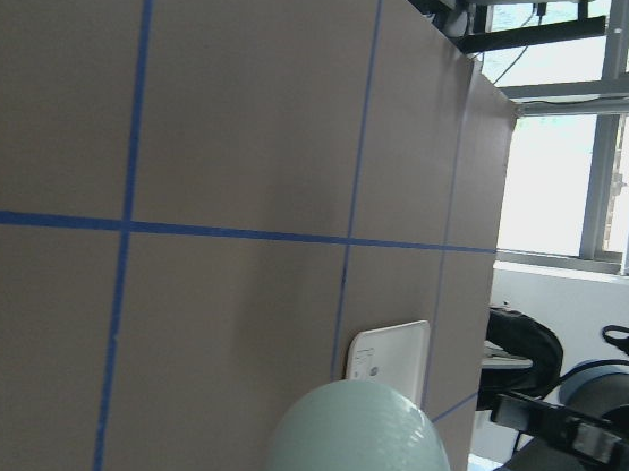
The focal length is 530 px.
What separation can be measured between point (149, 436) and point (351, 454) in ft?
1.535

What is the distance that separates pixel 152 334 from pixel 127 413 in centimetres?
8.1

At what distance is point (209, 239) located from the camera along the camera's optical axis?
585 mm

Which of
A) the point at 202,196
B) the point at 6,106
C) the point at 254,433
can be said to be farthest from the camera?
the point at 254,433

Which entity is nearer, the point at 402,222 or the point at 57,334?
the point at 57,334

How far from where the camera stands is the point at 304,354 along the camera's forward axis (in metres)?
0.775

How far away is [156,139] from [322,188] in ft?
0.995

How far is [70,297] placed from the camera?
1.490 ft

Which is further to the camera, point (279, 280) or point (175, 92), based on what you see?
point (279, 280)

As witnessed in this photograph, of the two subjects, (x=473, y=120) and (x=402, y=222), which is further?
(x=473, y=120)

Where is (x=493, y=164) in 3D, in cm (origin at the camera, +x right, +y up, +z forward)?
(49.5, 19.6, 146.4)

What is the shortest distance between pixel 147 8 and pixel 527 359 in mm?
2022

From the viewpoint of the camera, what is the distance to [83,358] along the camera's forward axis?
0.470m

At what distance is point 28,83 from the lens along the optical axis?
408mm

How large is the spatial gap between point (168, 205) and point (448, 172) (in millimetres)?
800

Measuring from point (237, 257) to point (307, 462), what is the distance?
1.641 feet

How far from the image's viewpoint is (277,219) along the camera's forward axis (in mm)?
685

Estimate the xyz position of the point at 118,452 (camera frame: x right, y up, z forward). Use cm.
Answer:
(-19.3, -21.4, 51.2)

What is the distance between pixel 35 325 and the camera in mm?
431

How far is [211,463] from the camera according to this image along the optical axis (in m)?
0.627

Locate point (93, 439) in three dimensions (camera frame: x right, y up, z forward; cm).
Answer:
(-20.7, -19.1, 48.6)

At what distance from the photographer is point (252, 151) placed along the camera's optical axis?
2.074 ft

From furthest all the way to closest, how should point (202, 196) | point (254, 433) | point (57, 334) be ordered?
point (254, 433)
point (202, 196)
point (57, 334)
